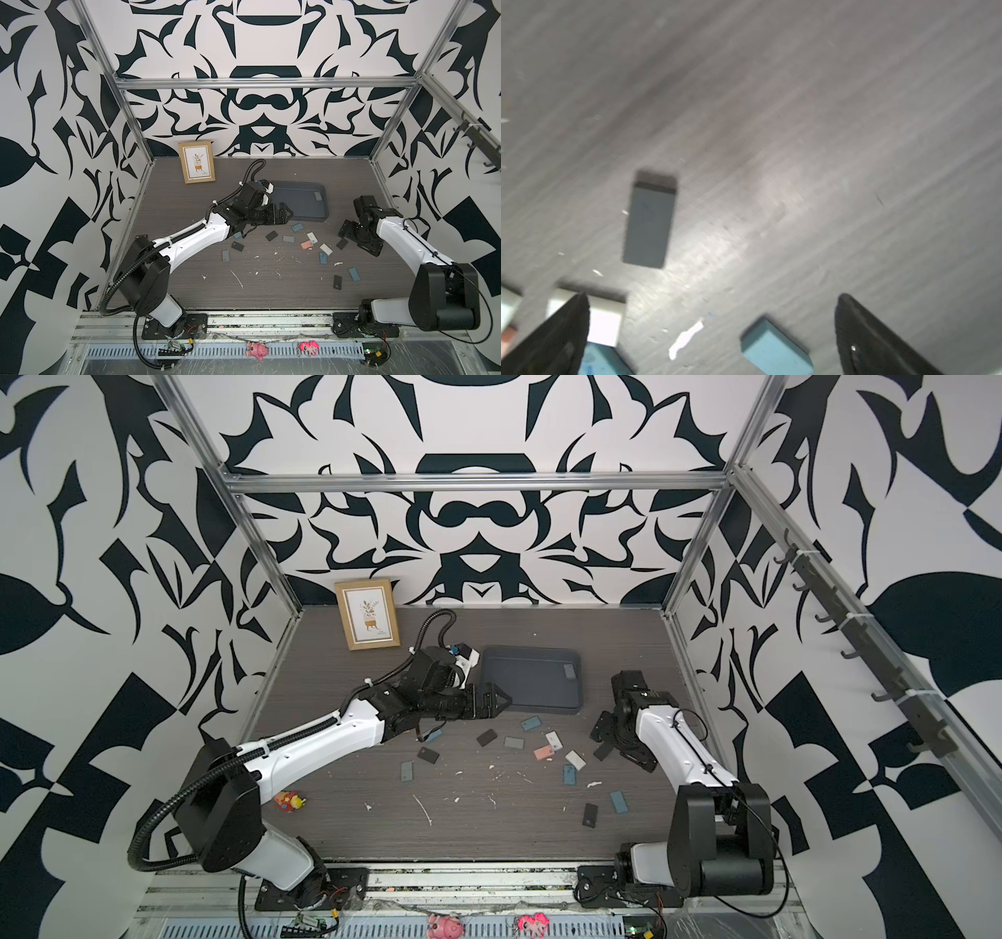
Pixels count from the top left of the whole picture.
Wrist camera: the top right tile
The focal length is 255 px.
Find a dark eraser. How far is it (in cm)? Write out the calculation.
Position in the image: (650, 225)
Edges: (642, 266), (655, 186)
Size in the image = √((655 − 642)² + (266 − 186)²) = 81 px
Physical size ≈ 4.7 cm
Distance from the camera = focal length × physical size ÷ size in the image = 255 × 4.7 ÷ 81 = 14.8 cm
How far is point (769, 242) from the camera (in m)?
0.156
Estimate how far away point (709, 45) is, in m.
0.132
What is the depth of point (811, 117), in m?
0.140
